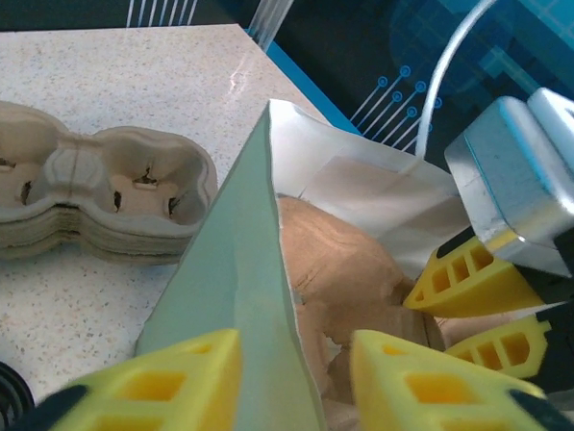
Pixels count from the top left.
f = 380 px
Not the pixel distance, the real one: how far is the surface at x=520, y=363 from the pulp cup carrier at x=339, y=260 (cm)? Just the number.
Answer: 8
What's the camera depth reading for the surface at x=310, y=348 (cm)? Just the number.
Answer: 18
What is the depth value of the pulp cup carrier at x=339, y=260 (cm)? Just the number.
Answer: 19
How far is the surface at x=295, y=170 from me, looking through this camera (cm)? Just the number.
Answer: 18
Camera-to-surface at x=520, y=363 range (cm)? Just the number.
Answer: 14
distance the surface at x=330, y=343 and the surface at x=561, y=48
(in cm) Just the number.
Answer: 52
Camera distance of the surface at x=330, y=343 (cm)? Just the number.
Answer: 19
